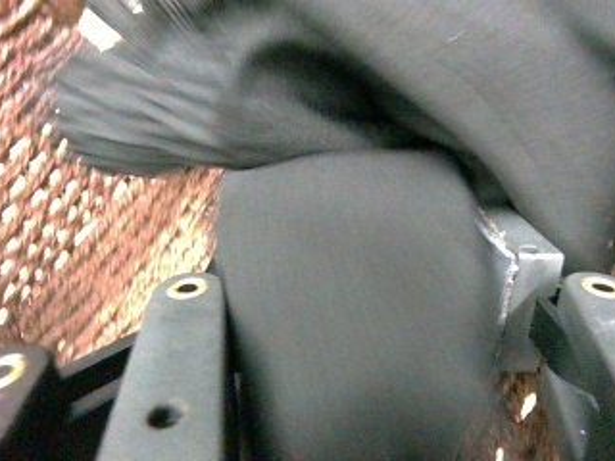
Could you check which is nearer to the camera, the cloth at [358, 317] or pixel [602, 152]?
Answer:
The cloth at [358, 317]
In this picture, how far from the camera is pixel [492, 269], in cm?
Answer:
Around 8.1 centimeters
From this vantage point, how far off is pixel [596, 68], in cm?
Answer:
Around 9.6 centimeters
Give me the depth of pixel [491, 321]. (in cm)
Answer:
Around 8.0 centimeters
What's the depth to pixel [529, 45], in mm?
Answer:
Around 90 millimeters
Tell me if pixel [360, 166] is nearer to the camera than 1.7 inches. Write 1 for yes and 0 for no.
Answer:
0
